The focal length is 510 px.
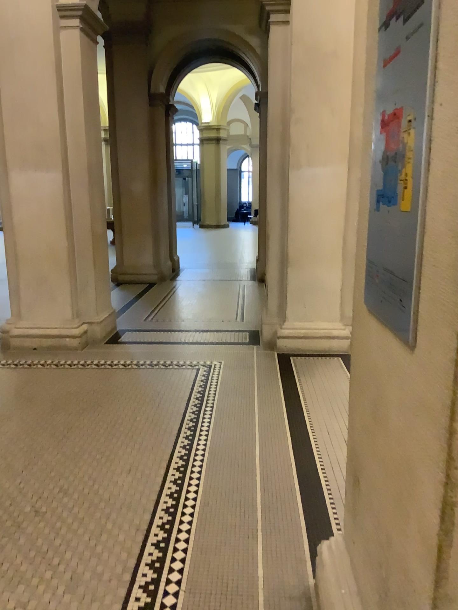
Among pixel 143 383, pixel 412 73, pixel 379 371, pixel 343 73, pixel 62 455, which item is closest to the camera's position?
pixel 412 73

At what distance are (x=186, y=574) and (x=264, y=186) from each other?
3.69 meters

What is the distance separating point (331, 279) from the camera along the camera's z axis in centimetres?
495

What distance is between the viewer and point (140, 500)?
98.7 inches

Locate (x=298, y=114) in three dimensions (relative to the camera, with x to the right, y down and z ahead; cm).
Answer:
(63, -166, 457)

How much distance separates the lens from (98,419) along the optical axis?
134 inches

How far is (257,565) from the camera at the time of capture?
208cm

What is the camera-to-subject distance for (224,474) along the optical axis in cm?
276

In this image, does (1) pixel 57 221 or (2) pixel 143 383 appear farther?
(1) pixel 57 221

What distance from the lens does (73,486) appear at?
2623mm

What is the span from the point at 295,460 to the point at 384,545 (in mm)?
1673

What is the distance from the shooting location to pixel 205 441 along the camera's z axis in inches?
123

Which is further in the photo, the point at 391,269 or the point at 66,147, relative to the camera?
the point at 66,147

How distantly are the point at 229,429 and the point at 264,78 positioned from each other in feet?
10.6

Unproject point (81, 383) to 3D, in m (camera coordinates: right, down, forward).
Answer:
(-1.18, 0.69, 4.08)

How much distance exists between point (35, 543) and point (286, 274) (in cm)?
324

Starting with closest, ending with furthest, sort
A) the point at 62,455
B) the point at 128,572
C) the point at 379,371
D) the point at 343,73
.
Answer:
the point at 379,371
the point at 128,572
the point at 62,455
the point at 343,73

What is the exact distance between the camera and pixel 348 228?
491 centimetres

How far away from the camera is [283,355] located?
4.81 m

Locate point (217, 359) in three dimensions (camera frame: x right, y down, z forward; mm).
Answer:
(-100, 560, 4617)

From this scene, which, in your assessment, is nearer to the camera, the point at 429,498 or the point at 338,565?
the point at 429,498

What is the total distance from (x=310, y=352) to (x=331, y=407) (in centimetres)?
127

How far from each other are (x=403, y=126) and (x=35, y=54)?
14.7 ft
